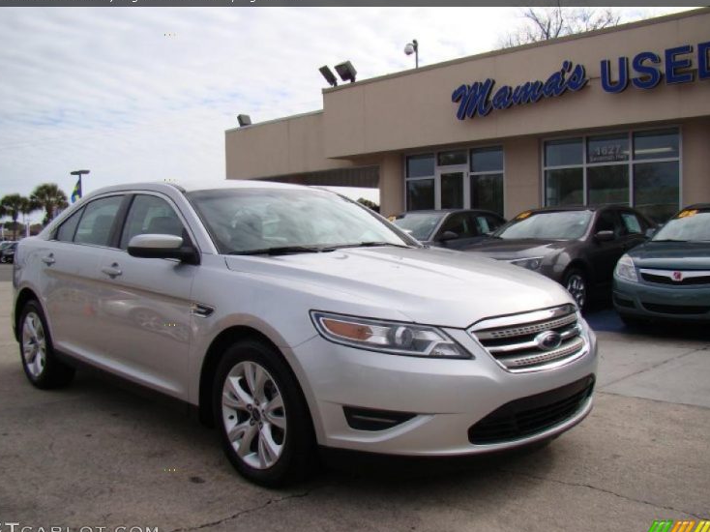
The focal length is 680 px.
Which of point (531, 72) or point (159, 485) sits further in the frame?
point (531, 72)

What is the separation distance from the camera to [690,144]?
14.1 metres

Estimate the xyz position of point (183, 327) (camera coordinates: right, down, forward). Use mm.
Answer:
(-929, 333, 3707)

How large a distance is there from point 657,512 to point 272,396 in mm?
1807

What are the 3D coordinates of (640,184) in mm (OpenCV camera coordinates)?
(6214, -1777, 14883)

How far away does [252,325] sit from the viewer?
327 centimetres

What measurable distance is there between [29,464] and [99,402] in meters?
1.27

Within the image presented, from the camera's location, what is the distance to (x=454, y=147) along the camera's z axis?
1796 centimetres

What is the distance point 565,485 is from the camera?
10.8 feet

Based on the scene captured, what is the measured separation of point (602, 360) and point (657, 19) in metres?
10.2

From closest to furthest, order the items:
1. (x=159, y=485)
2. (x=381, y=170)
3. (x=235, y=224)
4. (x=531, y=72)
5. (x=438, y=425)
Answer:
(x=438, y=425), (x=159, y=485), (x=235, y=224), (x=531, y=72), (x=381, y=170)

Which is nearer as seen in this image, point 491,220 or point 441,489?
point 441,489

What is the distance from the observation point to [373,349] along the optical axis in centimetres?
294

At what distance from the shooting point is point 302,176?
24321 mm

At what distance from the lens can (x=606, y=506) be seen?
10.0ft

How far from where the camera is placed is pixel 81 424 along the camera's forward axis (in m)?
4.44

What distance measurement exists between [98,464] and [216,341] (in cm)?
98

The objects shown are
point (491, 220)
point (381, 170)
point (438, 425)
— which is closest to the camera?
point (438, 425)

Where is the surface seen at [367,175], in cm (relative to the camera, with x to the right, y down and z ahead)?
(44, -324, 2459)

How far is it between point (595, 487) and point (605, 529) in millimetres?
463

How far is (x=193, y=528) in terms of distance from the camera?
2911mm

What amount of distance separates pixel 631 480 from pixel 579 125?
12.6 metres

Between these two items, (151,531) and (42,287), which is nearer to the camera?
(151,531)
